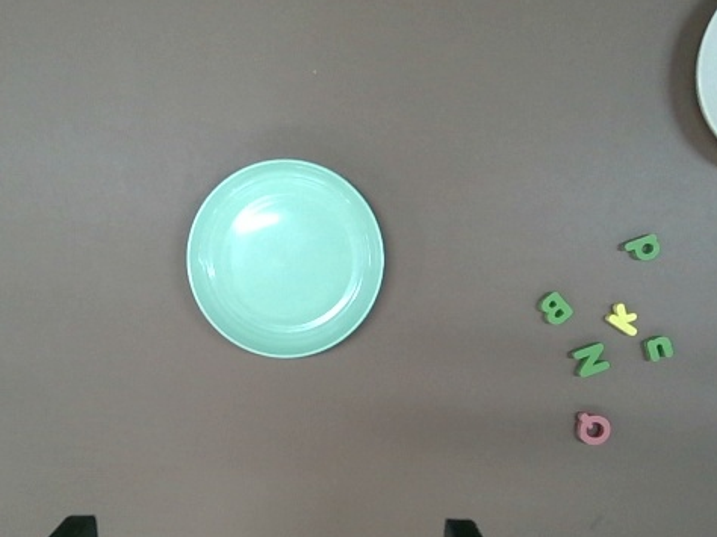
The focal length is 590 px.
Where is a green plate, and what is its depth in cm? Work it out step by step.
Pixel: (283, 241)
Endpoints: (285, 161), (285, 357)
Size in the image = 357 - 161 = 196 px
Physical size ~ 19.9 cm
Depth = focal length * physical size / size in the image = 590 * 19.9 / 196 = 59.9 cm
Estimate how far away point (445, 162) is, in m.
0.596
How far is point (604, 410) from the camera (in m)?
0.625
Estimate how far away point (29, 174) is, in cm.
61.5
